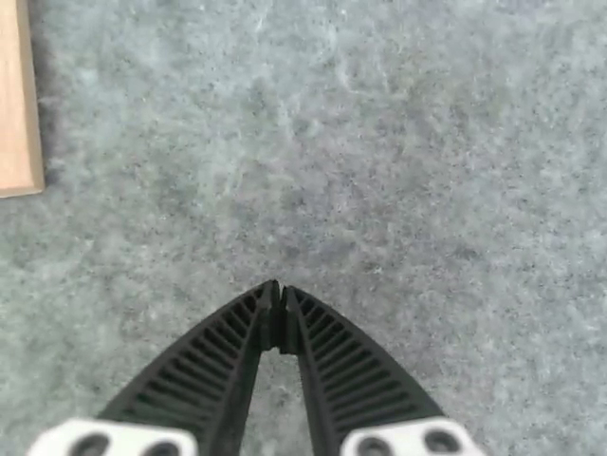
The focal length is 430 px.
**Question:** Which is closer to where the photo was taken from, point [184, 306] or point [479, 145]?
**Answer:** point [184, 306]

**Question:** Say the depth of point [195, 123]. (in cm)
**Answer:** 15.2

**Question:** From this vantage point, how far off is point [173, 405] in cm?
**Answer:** 8.2

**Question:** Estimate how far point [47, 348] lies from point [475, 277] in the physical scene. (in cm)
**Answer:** 14.6

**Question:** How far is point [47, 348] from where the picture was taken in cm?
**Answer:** 13.5

